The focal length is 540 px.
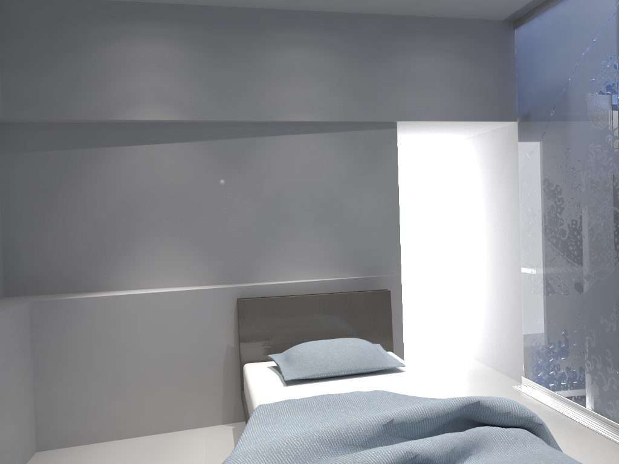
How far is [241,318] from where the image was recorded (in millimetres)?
3447

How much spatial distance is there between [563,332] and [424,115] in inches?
69.6

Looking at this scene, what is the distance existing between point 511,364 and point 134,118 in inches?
132

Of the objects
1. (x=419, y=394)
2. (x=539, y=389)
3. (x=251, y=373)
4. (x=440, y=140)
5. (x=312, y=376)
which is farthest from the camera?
(x=440, y=140)

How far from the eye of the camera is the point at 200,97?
352cm

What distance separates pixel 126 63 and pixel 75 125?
0.52m

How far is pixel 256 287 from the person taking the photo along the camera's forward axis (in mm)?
3563

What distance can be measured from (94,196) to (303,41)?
1.73 m

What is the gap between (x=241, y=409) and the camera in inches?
140

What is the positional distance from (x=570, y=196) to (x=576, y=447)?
4.98ft

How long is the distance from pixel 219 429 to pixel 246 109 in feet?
6.89

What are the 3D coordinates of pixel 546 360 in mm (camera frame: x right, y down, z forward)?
(1666, 906, 3764)

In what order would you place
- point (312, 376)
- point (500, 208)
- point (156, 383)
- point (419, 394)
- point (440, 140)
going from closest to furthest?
point (419, 394) < point (312, 376) < point (156, 383) < point (500, 208) < point (440, 140)

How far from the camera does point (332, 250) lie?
149 inches

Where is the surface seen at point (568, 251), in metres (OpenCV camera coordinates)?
(1.69, 0.12, 3.49)

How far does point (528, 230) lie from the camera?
392cm

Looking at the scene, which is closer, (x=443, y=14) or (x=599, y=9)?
(x=599, y=9)

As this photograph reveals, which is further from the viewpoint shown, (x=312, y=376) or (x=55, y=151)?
(x=55, y=151)

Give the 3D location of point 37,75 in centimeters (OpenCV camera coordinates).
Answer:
(-168, -96, 330)

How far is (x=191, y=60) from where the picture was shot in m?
3.50

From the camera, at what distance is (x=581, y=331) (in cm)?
340

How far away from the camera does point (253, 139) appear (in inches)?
144

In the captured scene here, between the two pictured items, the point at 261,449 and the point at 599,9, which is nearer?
the point at 261,449
